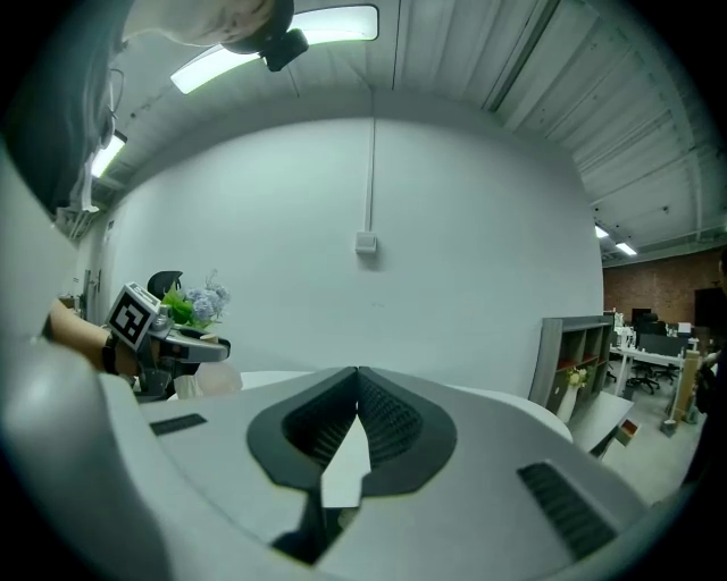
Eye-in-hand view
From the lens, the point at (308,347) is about 73 cm away.
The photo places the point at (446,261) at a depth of 73 cm.
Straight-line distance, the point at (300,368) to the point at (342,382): 76 cm.
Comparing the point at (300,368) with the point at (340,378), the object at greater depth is the point at (300,368).
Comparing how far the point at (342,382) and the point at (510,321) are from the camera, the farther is the point at (510,321).
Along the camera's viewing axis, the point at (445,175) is 75 cm out.
